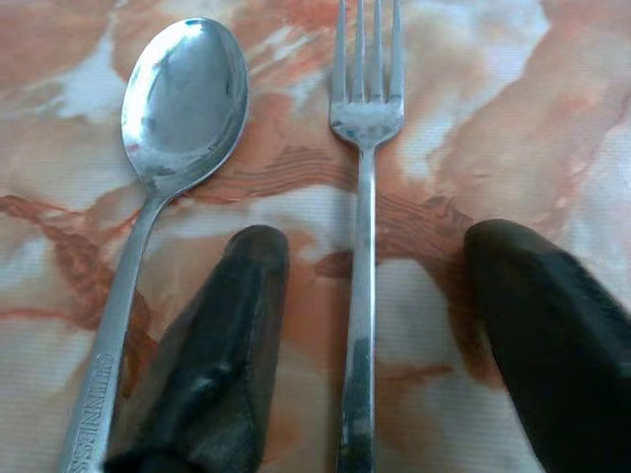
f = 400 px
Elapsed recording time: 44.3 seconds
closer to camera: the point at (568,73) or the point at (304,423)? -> point at (304,423)
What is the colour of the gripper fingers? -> The gripper fingers are black.
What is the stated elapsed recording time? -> 44.3 seconds
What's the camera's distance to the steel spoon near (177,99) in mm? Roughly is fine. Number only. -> 117
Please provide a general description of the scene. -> A spoon and a fork lie on a surface with a marbled pattern, with the spoon to the left of the fork. Two dark gripper fingers extend into view from the lower part of the image, one on either side of the fork's handle.
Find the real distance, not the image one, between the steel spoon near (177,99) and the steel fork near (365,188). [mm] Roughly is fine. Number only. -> 61
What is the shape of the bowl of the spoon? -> The bowl of the spoon is oval.
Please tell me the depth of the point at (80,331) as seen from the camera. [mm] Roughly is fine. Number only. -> 102
